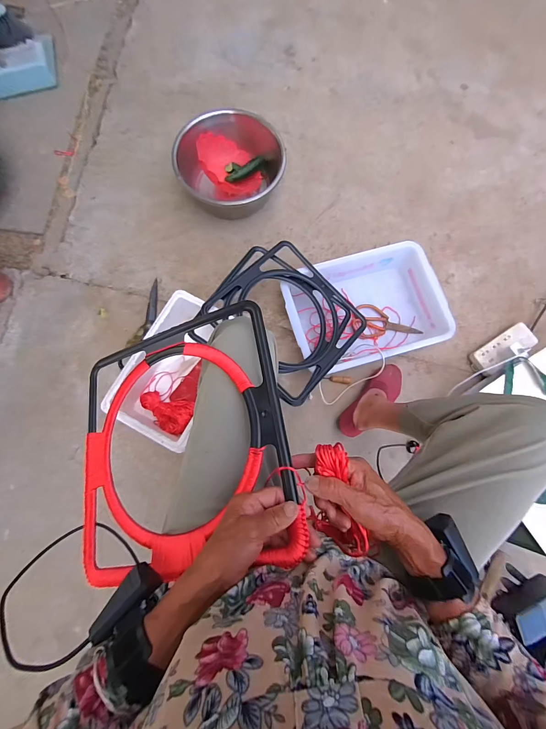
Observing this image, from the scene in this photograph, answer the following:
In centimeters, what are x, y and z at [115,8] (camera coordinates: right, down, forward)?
(-58.4, -131.8, 115.6)

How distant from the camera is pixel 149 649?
0.268 m

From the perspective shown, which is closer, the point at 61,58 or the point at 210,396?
the point at 210,396

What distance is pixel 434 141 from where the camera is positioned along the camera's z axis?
1078mm

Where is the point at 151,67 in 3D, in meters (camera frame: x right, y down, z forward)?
(-0.417, -1.021, 1.075)

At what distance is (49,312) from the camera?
896mm

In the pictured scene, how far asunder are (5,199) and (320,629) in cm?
135.0

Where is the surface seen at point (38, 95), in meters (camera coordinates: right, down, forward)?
(-0.774, -0.886, 1.029)

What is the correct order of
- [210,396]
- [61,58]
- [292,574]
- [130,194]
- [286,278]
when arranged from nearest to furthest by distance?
1. [292,574]
2. [210,396]
3. [286,278]
4. [130,194]
5. [61,58]

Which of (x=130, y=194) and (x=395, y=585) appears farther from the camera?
(x=130, y=194)

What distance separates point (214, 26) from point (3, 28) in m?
0.659

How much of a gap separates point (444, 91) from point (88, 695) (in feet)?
5.493

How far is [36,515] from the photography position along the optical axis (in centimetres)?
82.6

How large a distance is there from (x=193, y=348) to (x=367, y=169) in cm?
97.5

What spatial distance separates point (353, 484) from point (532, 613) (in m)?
0.498

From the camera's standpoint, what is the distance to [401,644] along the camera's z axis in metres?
0.223

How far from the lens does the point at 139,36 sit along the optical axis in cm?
110.6

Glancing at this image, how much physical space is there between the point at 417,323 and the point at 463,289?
0.208 m

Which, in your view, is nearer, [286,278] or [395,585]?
[395,585]

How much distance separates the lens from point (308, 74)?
1.125m

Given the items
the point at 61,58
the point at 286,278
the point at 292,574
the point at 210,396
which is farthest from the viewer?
the point at 61,58

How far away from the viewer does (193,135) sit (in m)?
0.887

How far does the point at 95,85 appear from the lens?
1073mm
